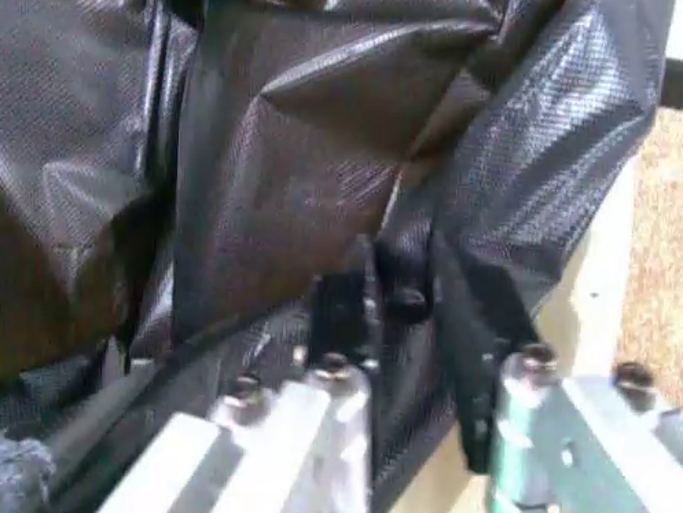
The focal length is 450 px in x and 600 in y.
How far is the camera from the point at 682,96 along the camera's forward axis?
1.523 feet

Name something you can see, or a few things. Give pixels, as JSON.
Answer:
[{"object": "garbage bag", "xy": [263, 131]}]

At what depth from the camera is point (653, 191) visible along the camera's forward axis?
456mm

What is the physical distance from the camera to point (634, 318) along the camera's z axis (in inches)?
16.77

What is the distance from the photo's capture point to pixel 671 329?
421mm

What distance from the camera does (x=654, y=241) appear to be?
1.456ft

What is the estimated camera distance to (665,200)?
1.486 ft
